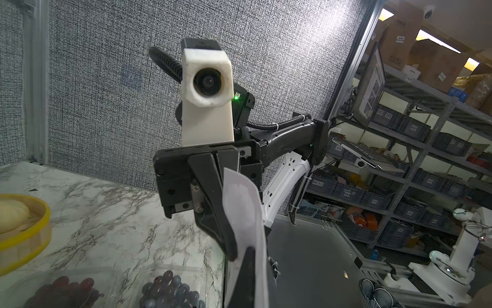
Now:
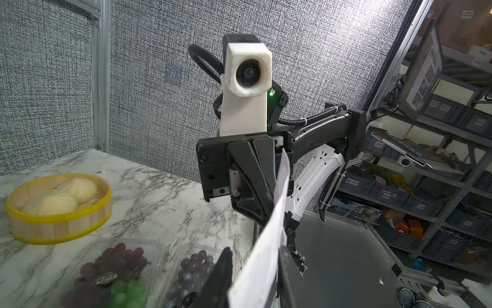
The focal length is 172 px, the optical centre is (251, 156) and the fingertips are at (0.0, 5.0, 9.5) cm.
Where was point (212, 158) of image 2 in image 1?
[171, 172]
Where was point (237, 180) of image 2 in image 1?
[200, 194]
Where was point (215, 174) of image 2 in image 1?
[175, 188]
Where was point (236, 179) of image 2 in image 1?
[199, 194]
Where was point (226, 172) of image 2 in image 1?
[188, 186]
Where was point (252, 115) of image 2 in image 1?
[216, 125]
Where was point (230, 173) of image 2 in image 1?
[191, 188]
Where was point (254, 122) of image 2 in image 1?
[218, 132]
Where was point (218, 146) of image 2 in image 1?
[178, 159]
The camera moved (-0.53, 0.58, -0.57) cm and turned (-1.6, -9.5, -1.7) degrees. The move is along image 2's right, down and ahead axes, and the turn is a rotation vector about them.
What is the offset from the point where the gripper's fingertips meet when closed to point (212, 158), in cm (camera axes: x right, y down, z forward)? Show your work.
Match in image 1: (171, 172)
Lens distortion: small
With the camera's turn undone = (171, 172) rotated by (1.6, 9.5, 1.7) degrees = (203, 165)
Disparity in x = 203 - 212 = -9 px, too small to triangulate
Depth ≈ 15.0 cm
Right of the camera = (x - centre x) * depth / focal length = (212 - 251) * 15.0 / 172 = -3.4 cm
Down from the camera = (y - centre y) * depth / focal length = (158 - 156) * 15.0 / 172 = 0.2 cm
Offset = (right, down, depth) - fingertips = (-3.4, 0.2, 15.0) - (0.0, 5.0, 9.5) = (-3.4, -4.8, 5.5) cm
Between the fingers? no
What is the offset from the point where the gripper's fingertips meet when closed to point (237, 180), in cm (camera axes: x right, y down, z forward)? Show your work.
Match in image 1: (200, 194)
Lens distortion: small
With the camera's turn undone = (200, 194) rotated by (1.6, 9.5, 1.7) degrees = (229, 187)
Disparity in x = 229 - 237 = -8 px, too small to triangulate
Depth ≈ 14.3 cm
Right of the camera ≈ -1.2 cm
Down from the camera ≈ 1.8 cm
Offset = (right, down, depth) - fingertips = (-1.2, 1.8, 14.3) - (0.0, 5.0, 9.5) = (-1.2, -3.2, 4.8) cm
Between the fingers? no
